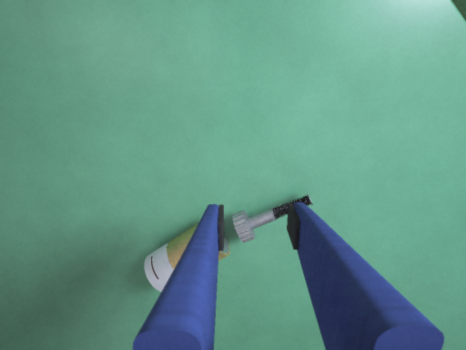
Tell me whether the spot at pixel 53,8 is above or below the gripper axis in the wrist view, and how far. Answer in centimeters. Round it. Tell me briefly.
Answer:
10 centimetres up in the tool frame.
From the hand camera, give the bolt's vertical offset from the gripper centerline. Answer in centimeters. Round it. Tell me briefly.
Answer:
The bolt is 4 centimetres down.
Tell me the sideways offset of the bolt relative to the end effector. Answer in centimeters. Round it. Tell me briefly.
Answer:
Should be 1 centimetre to the right.
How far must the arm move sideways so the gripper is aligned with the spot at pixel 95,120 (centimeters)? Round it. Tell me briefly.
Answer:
Looks like 11 centimetres to the left.
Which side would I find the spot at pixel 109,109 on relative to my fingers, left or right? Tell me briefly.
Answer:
Left, as far as I can tell.
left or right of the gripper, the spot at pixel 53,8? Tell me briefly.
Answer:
Left, I think.
